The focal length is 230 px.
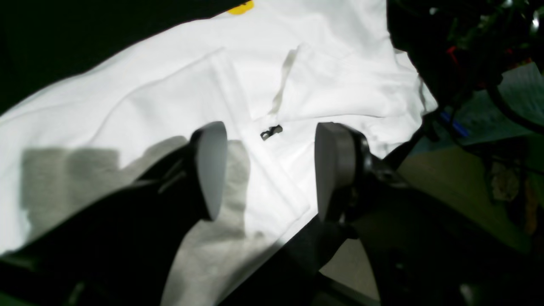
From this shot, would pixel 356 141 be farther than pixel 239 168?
No

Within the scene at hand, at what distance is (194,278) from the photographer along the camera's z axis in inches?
6.43

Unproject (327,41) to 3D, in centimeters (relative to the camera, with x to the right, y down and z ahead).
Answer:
(5.6, -12.5, 25.4)

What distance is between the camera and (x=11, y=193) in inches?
5.16

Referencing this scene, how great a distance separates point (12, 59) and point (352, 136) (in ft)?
0.674

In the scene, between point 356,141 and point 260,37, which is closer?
point 356,141

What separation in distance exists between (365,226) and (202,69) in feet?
0.551

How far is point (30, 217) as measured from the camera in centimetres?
13.3

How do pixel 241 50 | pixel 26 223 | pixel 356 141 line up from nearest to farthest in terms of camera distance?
pixel 356 141 < pixel 26 223 < pixel 241 50

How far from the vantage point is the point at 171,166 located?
0.248 ft

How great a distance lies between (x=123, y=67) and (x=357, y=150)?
0.565ft

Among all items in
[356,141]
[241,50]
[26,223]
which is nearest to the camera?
[356,141]

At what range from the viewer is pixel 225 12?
0.206 metres

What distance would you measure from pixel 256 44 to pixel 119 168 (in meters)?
0.152

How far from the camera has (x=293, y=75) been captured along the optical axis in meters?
0.222

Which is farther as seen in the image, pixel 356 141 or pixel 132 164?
pixel 132 164

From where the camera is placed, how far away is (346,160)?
0.078m

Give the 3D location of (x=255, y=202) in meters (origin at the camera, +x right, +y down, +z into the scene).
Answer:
(-0.018, 0.039, 0.189)

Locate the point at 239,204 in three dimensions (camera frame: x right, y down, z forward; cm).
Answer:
(-3.0, 3.9, 18.5)

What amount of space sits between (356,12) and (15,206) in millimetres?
341

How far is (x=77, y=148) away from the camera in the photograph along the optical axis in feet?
0.479

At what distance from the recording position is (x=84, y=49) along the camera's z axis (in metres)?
0.156

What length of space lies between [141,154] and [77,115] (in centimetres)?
4.5
